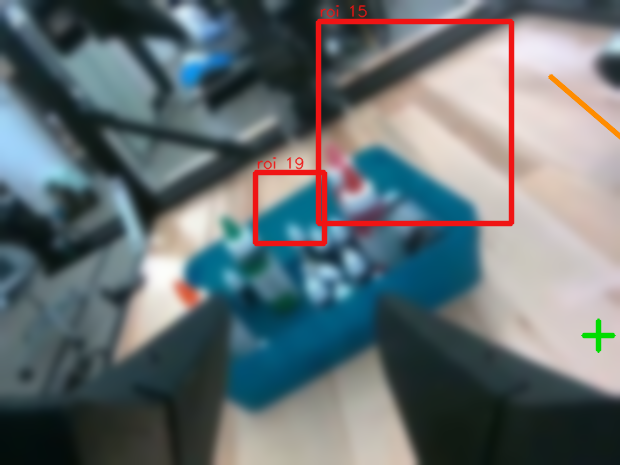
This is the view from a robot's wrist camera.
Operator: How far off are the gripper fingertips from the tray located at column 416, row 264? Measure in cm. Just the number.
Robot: 21.8
